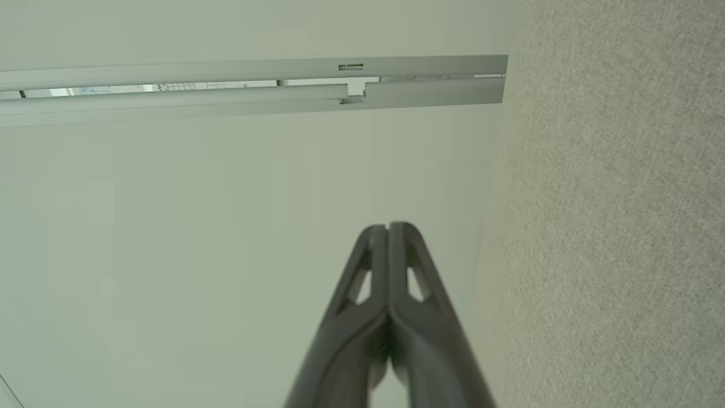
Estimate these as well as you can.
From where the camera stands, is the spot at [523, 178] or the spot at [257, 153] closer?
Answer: The spot at [523, 178].
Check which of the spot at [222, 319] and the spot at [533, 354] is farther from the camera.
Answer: The spot at [222, 319].
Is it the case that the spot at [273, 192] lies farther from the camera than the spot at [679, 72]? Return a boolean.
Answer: True
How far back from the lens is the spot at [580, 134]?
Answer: 0.243 m.
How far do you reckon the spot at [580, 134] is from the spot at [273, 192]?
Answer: 0.489 m.
